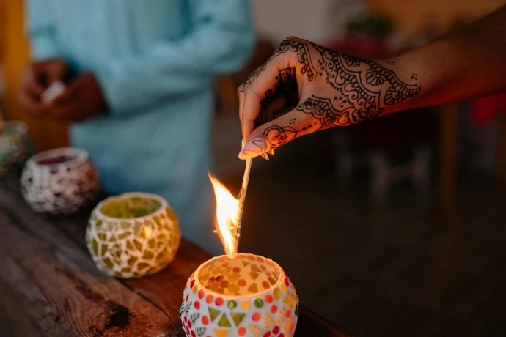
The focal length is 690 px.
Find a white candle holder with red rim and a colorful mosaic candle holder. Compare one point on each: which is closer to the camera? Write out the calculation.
White candle holder with red rim: at (59, 182), depth ≈ 83.4 cm
Colorful mosaic candle holder: at (133, 234), depth ≈ 69.5 cm
Compare the depths: 69.5 < 83.4
Answer: colorful mosaic candle holder
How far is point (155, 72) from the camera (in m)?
0.925
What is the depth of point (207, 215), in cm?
104.7
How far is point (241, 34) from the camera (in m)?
0.948
